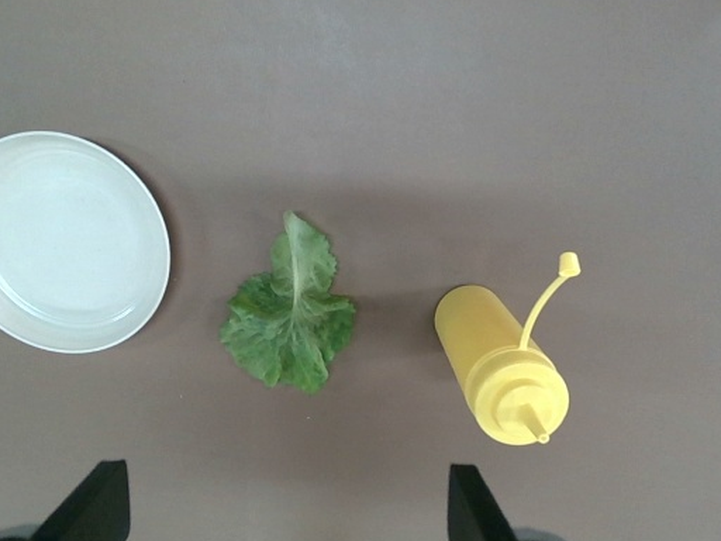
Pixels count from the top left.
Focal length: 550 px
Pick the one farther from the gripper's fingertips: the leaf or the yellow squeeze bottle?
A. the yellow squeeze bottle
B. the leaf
B
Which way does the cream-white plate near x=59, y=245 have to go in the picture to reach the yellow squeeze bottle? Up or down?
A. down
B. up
A
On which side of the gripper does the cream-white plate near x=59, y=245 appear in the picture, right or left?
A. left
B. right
A
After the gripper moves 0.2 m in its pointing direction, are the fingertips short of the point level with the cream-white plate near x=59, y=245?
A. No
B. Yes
B
